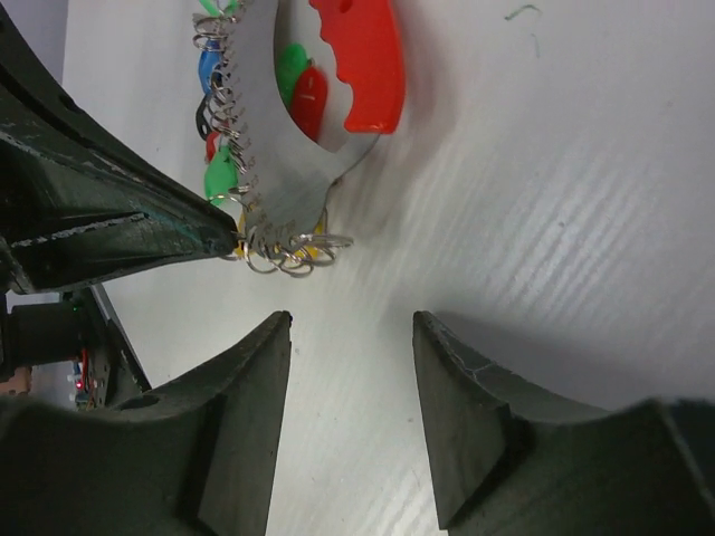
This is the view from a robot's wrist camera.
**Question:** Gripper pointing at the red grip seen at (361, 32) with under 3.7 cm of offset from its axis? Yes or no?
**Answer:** No.

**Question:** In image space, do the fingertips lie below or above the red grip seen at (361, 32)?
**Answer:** Below.

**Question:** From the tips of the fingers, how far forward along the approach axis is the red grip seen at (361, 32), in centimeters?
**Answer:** 7.6 cm.

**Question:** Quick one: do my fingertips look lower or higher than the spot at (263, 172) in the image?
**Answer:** Lower.

